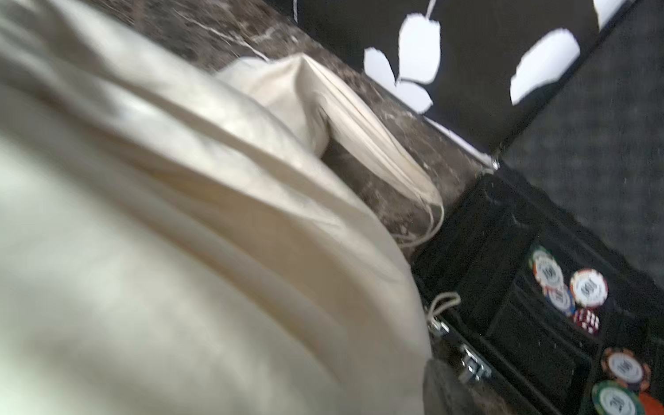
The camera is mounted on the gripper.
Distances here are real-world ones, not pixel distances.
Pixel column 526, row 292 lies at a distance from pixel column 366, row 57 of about 40.4 cm.
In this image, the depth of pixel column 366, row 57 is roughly 49.7 cm.
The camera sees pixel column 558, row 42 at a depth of 31.5 cm.
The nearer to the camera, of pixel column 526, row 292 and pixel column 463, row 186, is pixel column 526, row 292.
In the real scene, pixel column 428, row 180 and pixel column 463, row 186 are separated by 14.8 cm, point to point.
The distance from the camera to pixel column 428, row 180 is 27.9 cm.
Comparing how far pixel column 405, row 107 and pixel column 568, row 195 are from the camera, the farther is pixel column 405, row 107.
